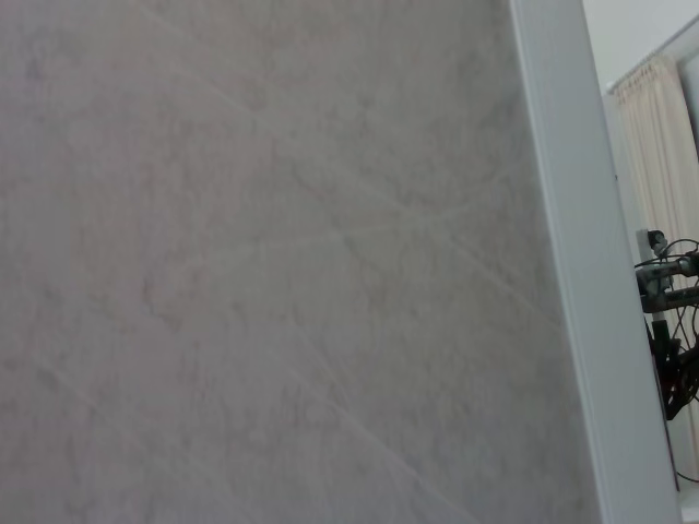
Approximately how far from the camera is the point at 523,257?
0.493 m

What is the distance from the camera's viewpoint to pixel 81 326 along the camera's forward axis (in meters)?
0.472

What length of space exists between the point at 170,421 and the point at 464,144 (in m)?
0.296

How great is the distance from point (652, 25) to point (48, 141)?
2584mm

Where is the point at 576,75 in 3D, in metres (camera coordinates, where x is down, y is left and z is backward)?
(-0.146, -0.170, -0.517)

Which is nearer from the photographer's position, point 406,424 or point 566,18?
point 406,424

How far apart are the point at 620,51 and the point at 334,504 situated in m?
2.675

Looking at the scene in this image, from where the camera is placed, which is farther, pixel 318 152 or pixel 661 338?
pixel 661 338

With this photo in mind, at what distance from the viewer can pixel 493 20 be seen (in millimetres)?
529

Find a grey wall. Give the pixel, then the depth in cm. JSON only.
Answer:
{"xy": [273, 263], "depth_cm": 48.6}

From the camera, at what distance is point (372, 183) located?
1.638 ft

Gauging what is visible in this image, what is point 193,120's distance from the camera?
503 millimetres

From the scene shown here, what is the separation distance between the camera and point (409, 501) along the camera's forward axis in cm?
45.9

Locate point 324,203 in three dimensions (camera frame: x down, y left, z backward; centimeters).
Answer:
(-4.5, 2.4, -49.5)

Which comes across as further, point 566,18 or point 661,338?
point 661,338

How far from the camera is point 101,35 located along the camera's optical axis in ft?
1.679

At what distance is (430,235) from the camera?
49.3cm

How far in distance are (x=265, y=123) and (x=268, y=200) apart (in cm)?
6.0
